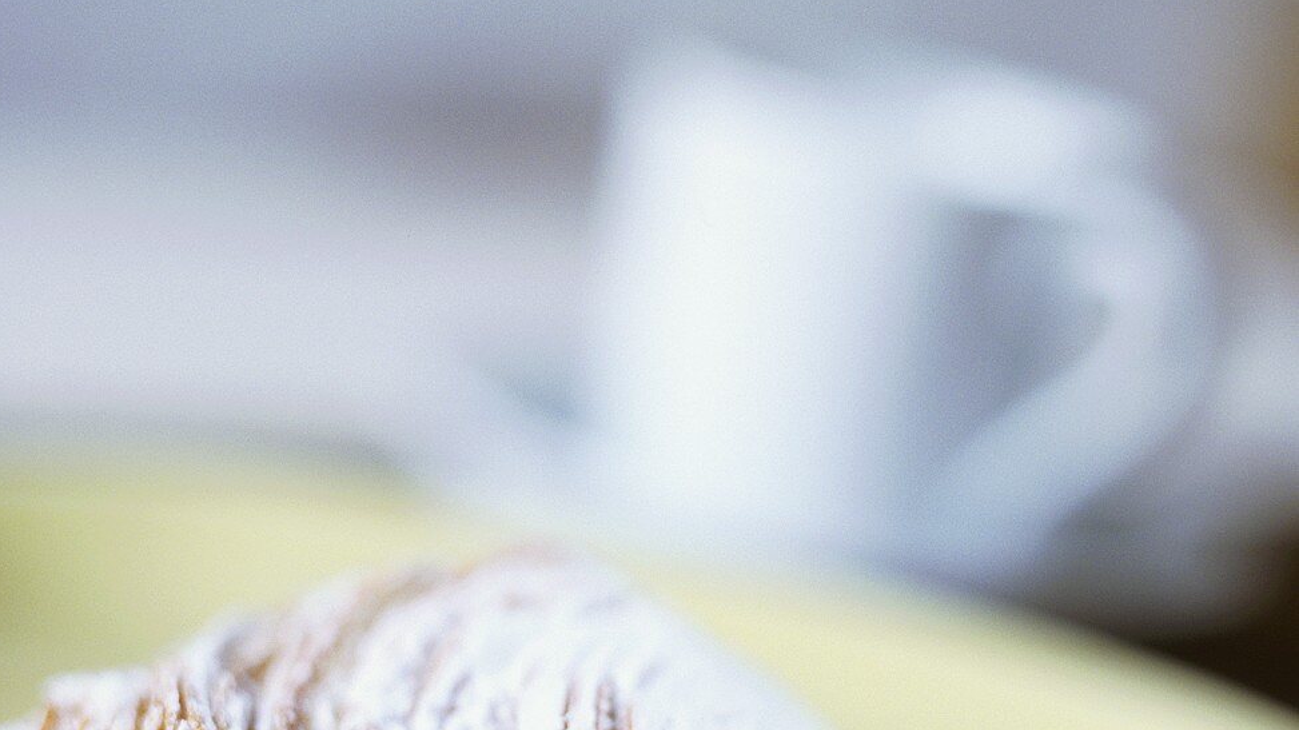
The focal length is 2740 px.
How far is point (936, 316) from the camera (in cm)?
39.7
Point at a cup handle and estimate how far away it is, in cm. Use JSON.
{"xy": [1087, 390], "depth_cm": 40.0}
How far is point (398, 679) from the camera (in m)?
0.26
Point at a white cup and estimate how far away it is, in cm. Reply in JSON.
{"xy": [885, 304], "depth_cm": 39.5}
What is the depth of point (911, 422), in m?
0.40
